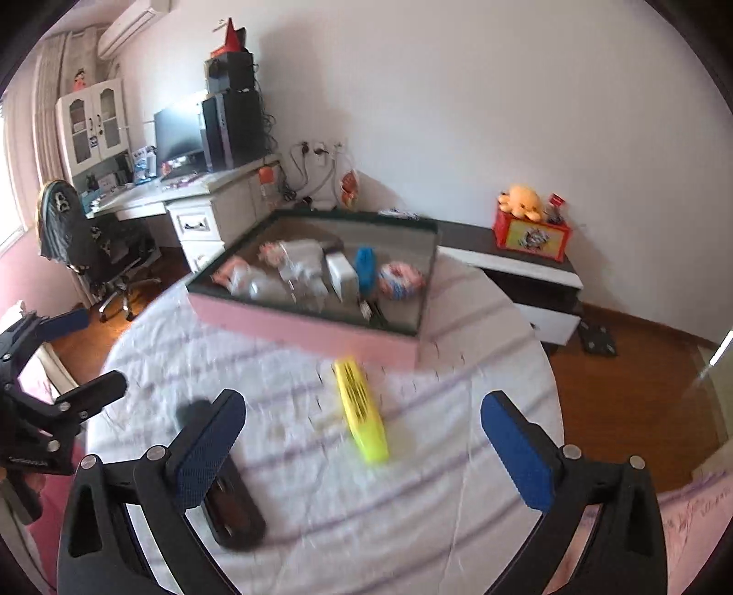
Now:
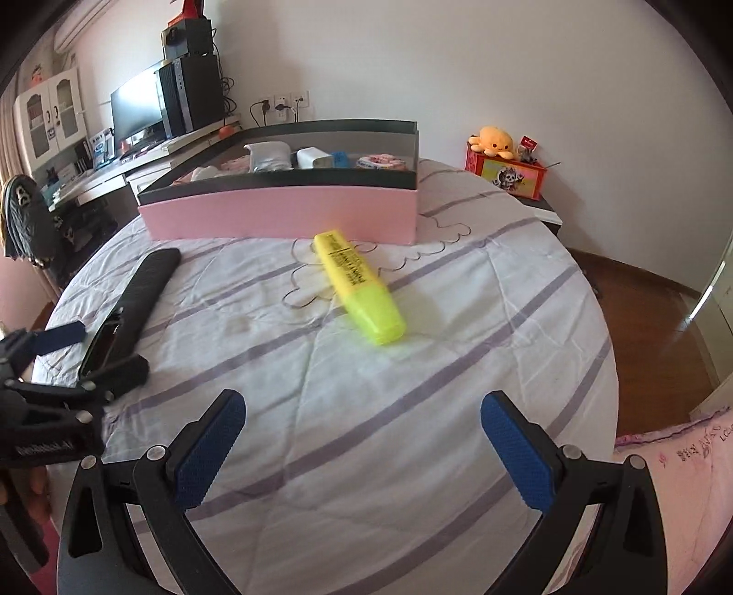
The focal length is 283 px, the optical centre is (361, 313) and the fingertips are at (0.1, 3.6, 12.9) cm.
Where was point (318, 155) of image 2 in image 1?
[344, 269]
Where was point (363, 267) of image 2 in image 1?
[367, 404]
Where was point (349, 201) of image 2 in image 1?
[365, 338]
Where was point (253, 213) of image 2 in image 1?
[287, 331]
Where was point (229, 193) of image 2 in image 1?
[266, 311]
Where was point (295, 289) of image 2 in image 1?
[318, 408]
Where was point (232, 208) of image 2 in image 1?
[269, 321]
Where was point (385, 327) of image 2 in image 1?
[373, 456]
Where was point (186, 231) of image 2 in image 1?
[229, 323]
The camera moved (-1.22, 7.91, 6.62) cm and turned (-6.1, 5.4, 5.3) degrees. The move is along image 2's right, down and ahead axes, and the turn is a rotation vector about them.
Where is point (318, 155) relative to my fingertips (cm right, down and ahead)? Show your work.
In image 1: (344, 269)
Lens distortion: too large to triangulate
Depth by eye ≈ 24.9 cm
Right of the camera ≈ -4.3 cm
Down from the camera ≈ -15.8 cm
From the fingertips = (right, down, depth) − fingertips = (-4.3, -15.8, 24.9) − (0.1, 3.6, 12.9) = (-4.4, -19.4, 12.0) cm
If I closed now, would that point be between the fingertips? no
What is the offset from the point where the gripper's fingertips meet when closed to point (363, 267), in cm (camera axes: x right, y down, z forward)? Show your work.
In image 1: (367, 404)
Lens distortion: small
With the camera's turn undone = (367, 404) rotated by (6.1, -5.4, -5.3) degrees = (347, 372)
Disparity in y = 372 − 267 = 105 px
Pixels from centre = 372 − 313 = 59 px
Depth = (focal length × move down − pixels from centre × move ahead) ÷ disparity = (283 × 7.91 − 59 × 6.62) ÷ 105 = (2238.53 − 390.58) ÷ 105 = 1847.95 ÷ 105 = 17.6 cm
Right of the camera = (x − centre x) × depth ÷ focal length = (363 − 361) × 17.6 ÷ 283 = 0.1 cm
Down from the camera = (y − centre y) × depth ÷ focal length = (267 − 313) × 17.6 ÷ 283 = -2.9 cm
From the fingertips = (right, down, depth) − fingertips = (0.1, -2.9, 17.6) − (0.1, 3.6, 12.9) = (0.0, -6.5, 4.7) cm
If I closed now, would that point be between the fingertips? no
